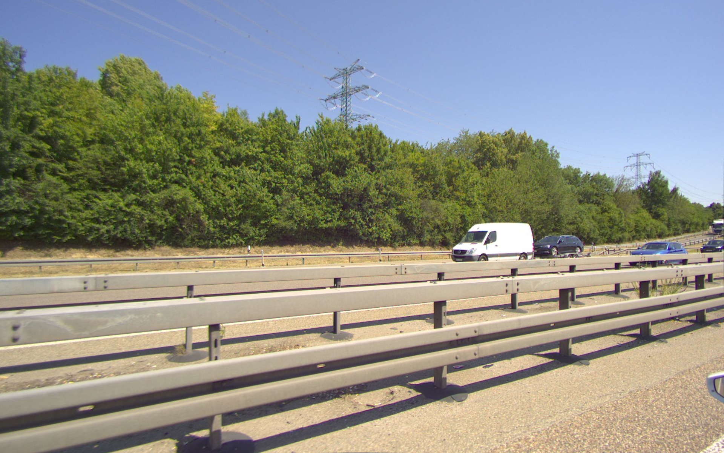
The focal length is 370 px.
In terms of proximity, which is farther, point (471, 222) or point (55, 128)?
point (471, 222)

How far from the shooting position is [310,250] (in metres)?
30.9

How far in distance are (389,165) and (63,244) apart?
27.5 metres

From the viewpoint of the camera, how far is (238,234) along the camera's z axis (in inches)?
1105

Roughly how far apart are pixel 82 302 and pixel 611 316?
33.6 ft

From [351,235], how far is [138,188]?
1781cm

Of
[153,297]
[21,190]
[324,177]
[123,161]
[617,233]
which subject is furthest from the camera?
[617,233]

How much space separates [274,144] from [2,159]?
1651cm

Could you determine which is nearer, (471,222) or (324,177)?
(324,177)

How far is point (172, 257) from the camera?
2108cm

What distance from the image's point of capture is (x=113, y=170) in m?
24.3

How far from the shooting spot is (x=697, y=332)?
227 inches

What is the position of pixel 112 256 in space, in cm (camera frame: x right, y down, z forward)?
(-1326, 135, 1949)

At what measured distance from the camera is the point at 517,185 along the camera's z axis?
49.9 meters

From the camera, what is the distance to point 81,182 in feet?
75.7

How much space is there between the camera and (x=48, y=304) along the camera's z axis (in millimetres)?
8283

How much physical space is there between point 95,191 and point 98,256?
5.92m

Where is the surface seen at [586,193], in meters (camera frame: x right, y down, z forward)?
(44.15, -6.86, 73.83)

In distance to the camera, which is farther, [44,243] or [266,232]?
[266,232]

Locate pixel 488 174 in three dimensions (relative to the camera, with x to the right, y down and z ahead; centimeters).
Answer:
(1786, -762, 5363)

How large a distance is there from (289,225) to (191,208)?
24.7ft

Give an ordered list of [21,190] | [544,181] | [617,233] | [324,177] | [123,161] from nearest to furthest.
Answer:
[21,190]
[123,161]
[324,177]
[544,181]
[617,233]

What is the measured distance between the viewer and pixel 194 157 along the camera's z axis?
88.1 feet
